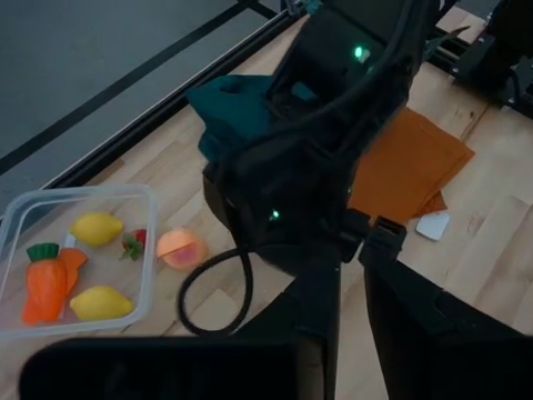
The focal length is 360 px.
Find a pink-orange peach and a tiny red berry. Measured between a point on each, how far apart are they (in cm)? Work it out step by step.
Pink-orange peach: at (180, 247), depth: about 43.4 cm
Tiny red berry: at (134, 243), depth: about 46.2 cm
Gap across the image: about 7.0 cm
Depth gap = 46.2 - 43.4 = 2.8 cm
Distance = sqrt(gap across the image^2 + depth gap^2) = sqrt(7.0^2 + 2.8^2) = 7.5 cm
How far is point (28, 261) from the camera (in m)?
0.458
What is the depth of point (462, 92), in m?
0.651
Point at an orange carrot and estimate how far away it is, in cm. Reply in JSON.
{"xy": [47, 286], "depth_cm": 41.1}
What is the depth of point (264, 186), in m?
0.231
